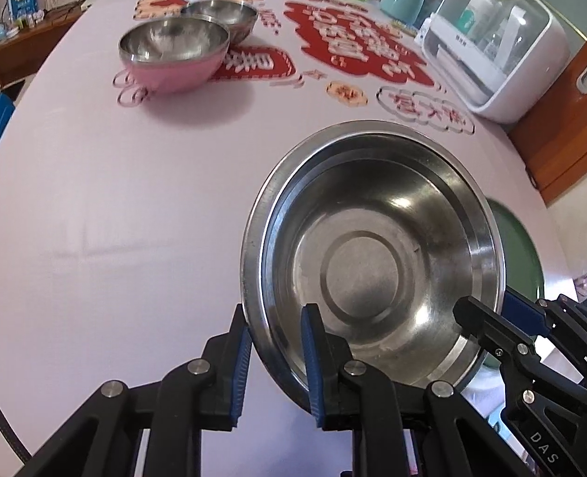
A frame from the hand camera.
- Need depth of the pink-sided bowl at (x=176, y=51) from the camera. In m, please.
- Its depth is about 0.259 meters.
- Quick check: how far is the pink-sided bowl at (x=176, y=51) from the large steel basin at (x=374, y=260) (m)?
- The distance is about 0.306 meters.
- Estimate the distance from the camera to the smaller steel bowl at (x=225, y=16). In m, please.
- Roughly 0.317 meters.
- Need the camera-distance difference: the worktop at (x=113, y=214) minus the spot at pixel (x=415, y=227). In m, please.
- By about 0.029 meters.
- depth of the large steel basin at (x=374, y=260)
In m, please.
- I'd say 0.172 meters.
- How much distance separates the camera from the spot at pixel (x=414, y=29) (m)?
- 0.597 meters, roughly.
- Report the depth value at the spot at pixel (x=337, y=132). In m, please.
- About 0.130 meters from the camera.
